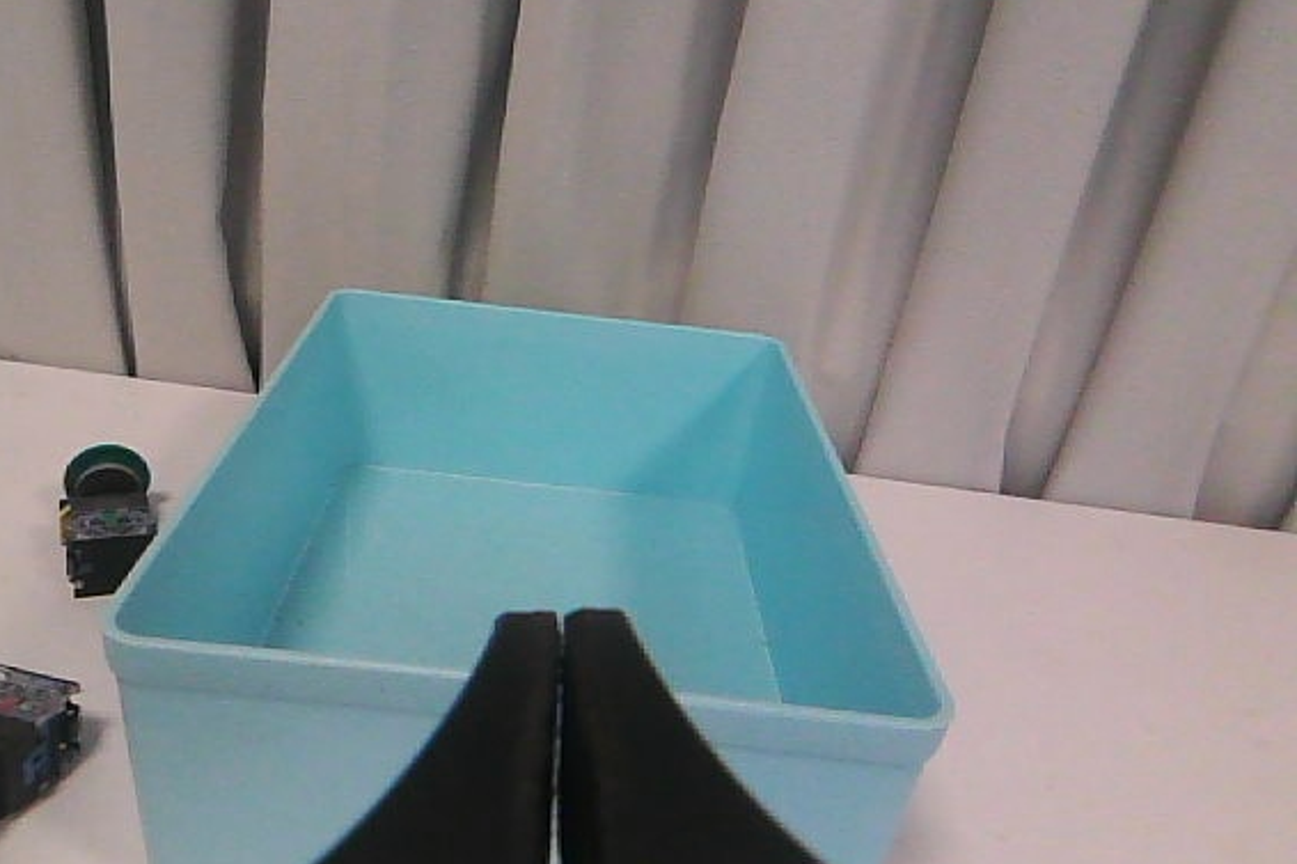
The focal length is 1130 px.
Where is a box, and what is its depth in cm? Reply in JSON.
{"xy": [443, 468], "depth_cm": 61.1}
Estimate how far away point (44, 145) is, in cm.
63.2
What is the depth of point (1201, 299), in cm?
61.1
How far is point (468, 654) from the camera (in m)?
0.477
